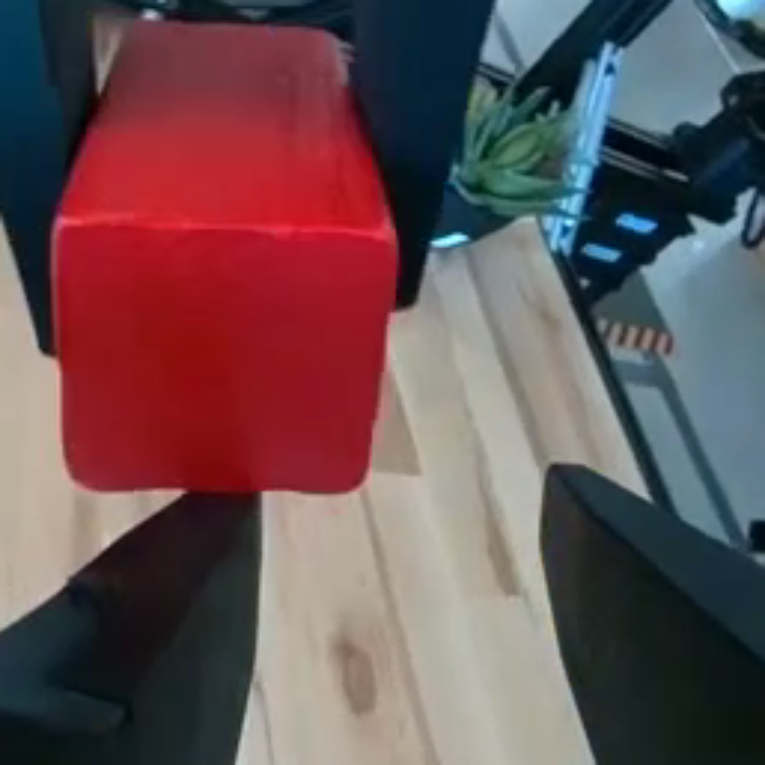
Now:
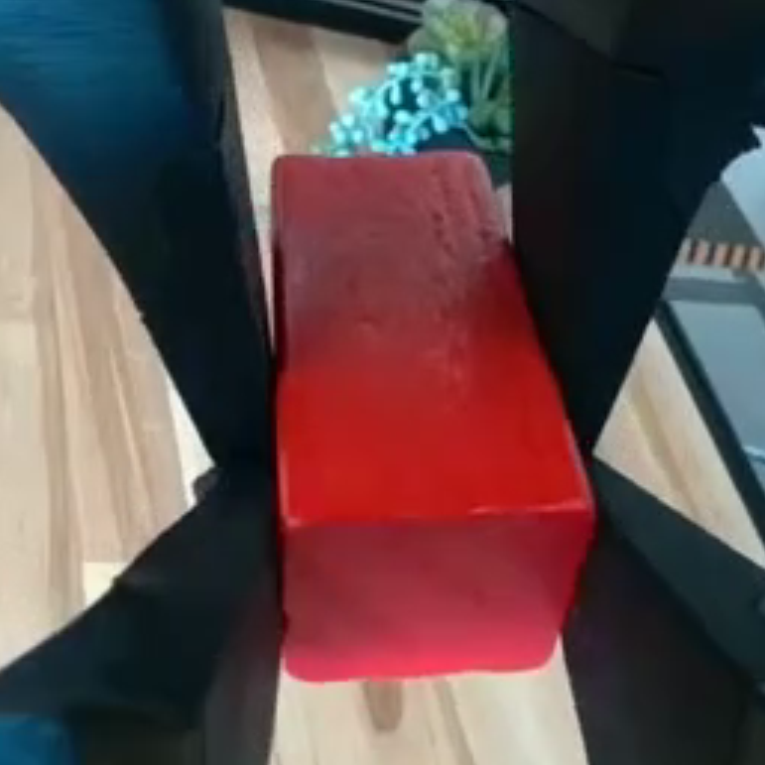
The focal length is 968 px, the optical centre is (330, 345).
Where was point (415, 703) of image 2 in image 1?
[387, 691]
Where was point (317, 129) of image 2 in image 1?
hidden
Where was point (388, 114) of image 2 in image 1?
hidden
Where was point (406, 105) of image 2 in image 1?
hidden
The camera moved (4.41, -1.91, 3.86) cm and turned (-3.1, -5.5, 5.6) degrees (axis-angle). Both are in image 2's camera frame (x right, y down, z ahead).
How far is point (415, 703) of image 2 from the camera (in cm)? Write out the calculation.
Match in image 1: (387, 691)
Lens distortion: small
Corrected for the turn = (387, 691) rotated by (3.1, 5.5, -5.6) degrees = (510, 625)
Shift in x = 510 - 415 = 95 px
Pixels from centre = 510 - 330 = 180 px
Depth = (focal length * move right - pixels from centre * move ahead) / shift = (968 * 4.41 - 180 * 3.86) / 95 = (4268.88 - 694.8) / 95 = 3574.08 / 95 = 37.6 cm
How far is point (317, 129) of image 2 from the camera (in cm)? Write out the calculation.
Match in image 1: hidden, so can't triangulate
Depth ≈ 55.7 cm
